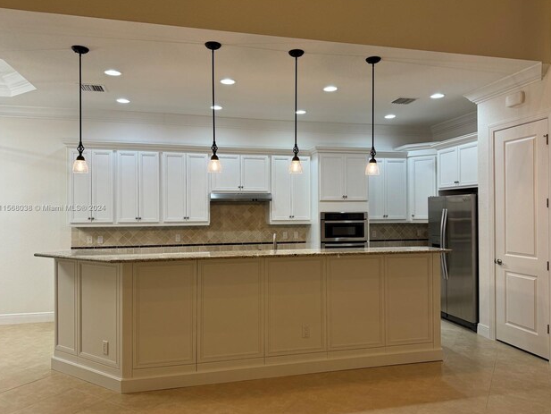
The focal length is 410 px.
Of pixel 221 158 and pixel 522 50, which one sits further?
pixel 221 158

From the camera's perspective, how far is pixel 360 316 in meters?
3.98

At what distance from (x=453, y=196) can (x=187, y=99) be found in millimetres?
3790

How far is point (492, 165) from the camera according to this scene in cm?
477

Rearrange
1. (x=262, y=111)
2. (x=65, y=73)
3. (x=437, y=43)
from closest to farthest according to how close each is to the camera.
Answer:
(x=437, y=43), (x=65, y=73), (x=262, y=111)

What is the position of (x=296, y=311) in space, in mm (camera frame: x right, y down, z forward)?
(194, 984, 3830)

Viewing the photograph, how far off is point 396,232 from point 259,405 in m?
4.61

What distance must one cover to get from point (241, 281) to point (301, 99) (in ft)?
9.35

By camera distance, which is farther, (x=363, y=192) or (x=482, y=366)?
(x=363, y=192)

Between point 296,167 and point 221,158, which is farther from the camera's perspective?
point 221,158

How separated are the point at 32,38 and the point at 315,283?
130 inches

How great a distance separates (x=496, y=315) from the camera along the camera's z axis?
4729mm

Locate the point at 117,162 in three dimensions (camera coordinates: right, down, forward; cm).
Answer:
(-225, -64, 580)

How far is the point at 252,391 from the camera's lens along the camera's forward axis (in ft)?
11.3

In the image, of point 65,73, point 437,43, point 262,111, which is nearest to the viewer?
point 437,43

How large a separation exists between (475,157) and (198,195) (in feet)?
12.7

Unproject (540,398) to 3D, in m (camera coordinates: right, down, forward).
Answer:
(2.15, 1.55, 3.28)

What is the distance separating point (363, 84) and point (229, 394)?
3.64 meters

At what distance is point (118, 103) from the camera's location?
5664 millimetres

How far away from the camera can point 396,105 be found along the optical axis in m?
5.80

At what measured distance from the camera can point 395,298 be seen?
4.06 m

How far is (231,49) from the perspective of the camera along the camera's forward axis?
3.75 meters

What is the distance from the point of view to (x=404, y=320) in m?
4.07
